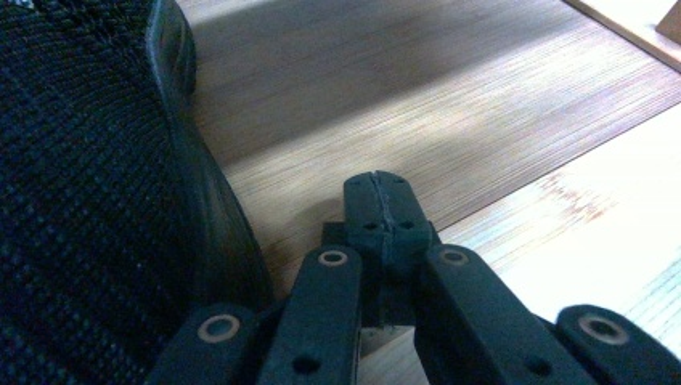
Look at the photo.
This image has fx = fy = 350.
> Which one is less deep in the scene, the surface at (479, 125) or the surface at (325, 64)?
the surface at (479, 125)
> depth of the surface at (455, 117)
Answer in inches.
The camera is 5.4 inches from the surface at (455, 117).
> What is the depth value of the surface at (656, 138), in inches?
Looks like 5.1 inches.
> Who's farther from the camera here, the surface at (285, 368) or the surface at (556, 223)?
The surface at (556, 223), it's more distant.
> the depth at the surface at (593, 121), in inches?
Around 5.3 inches.
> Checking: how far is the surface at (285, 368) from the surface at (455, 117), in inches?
About 4.6 inches apart.
